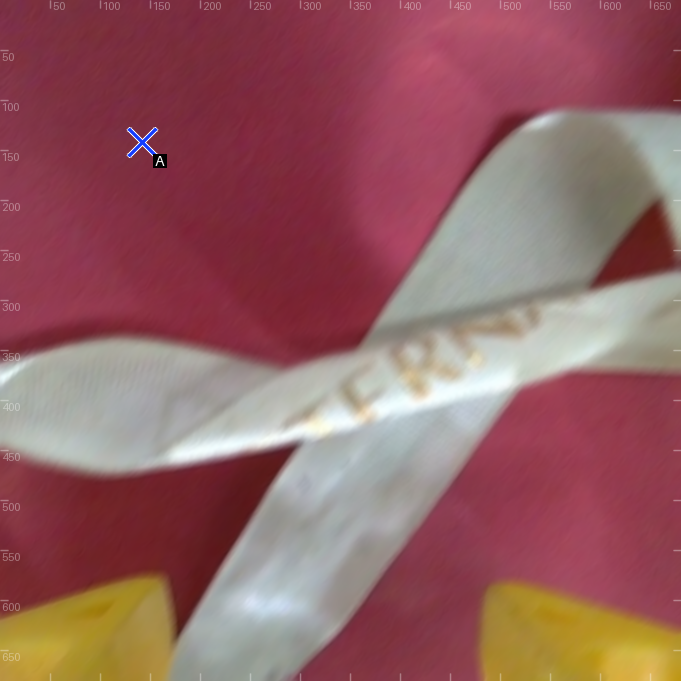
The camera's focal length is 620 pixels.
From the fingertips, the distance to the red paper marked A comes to 0.082m.
